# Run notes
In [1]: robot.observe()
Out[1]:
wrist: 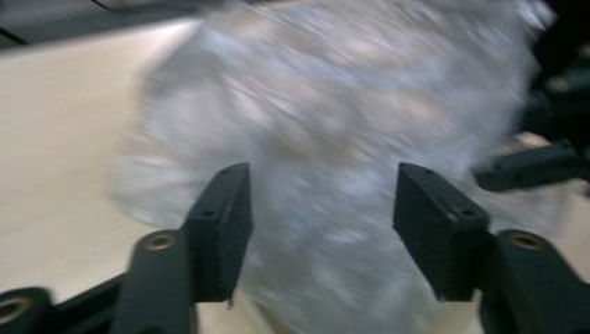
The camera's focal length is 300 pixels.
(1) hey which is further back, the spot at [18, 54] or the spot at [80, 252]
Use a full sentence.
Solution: Seen from the camera, of the spot at [18, 54] and the spot at [80, 252] the further one is the spot at [18, 54].
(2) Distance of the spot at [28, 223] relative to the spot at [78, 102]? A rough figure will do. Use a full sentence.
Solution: The vector from the spot at [78, 102] to the spot at [28, 223] has a length of 138 mm.
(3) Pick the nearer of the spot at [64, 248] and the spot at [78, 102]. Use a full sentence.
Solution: Out of the spot at [64, 248] and the spot at [78, 102], closest to the camera is the spot at [64, 248].
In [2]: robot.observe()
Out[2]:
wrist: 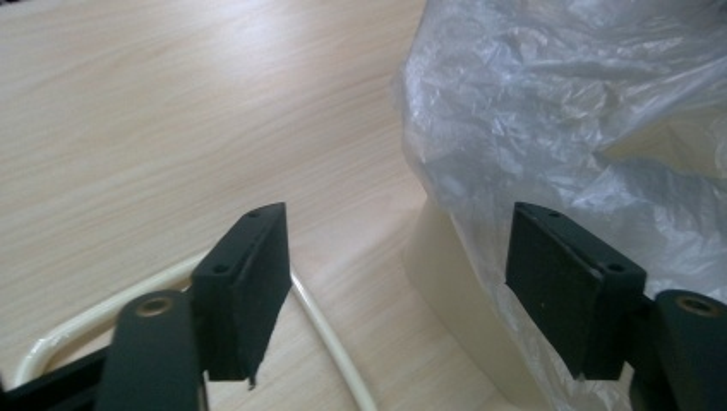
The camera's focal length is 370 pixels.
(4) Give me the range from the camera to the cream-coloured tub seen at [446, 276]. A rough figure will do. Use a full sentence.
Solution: Looking through the camera, the cream-coloured tub seen at [446, 276] is about 223 mm away.
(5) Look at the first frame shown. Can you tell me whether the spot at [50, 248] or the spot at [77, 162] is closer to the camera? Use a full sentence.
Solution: Comparing the spot at [50, 248] and the spot at [77, 162], the smaller distance from the camera belongs to the spot at [50, 248].
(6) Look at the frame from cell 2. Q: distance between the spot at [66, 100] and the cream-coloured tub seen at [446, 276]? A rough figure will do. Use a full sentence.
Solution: The distance separating the spot at [66, 100] and the cream-coloured tub seen at [446, 276] is roughly 321 mm.
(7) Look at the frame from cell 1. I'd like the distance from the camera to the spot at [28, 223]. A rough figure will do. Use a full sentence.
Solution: From the lens, the spot at [28, 223] is about 257 mm away.
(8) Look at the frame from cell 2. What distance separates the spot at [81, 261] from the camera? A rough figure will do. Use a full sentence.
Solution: From where the picture was taken, the spot at [81, 261] is about 240 mm away.
